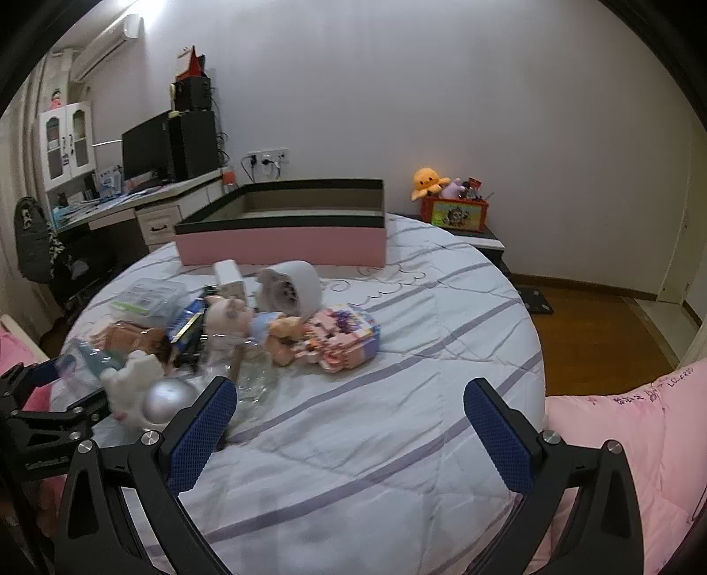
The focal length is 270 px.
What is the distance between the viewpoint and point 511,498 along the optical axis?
9.6cm

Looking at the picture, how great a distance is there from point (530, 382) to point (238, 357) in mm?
211

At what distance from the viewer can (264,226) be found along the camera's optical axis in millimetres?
285

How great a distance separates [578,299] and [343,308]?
2.007 metres

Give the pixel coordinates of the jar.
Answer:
(84, 362)

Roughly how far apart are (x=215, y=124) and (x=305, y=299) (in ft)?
5.124

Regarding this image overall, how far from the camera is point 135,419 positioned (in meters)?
0.107

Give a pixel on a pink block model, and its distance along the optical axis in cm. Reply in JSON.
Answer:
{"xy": [345, 335], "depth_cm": 17.6}

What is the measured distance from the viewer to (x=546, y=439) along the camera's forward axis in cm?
6.1

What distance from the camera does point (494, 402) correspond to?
88mm

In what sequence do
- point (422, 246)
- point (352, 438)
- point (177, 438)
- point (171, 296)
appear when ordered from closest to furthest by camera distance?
point (177, 438), point (352, 438), point (171, 296), point (422, 246)

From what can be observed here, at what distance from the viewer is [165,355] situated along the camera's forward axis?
6.90 inches

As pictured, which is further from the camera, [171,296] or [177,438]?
[171,296]

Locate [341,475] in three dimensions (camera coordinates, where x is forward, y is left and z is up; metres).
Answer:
(0.118, 0.003, -0.087)

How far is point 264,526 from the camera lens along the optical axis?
92 millimetres

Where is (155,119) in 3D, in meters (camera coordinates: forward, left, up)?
(1.014, 1.126, 1.077)

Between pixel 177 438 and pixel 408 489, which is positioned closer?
pixel 177 438

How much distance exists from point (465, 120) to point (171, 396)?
60.26 inches

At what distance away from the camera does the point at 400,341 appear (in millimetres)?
199
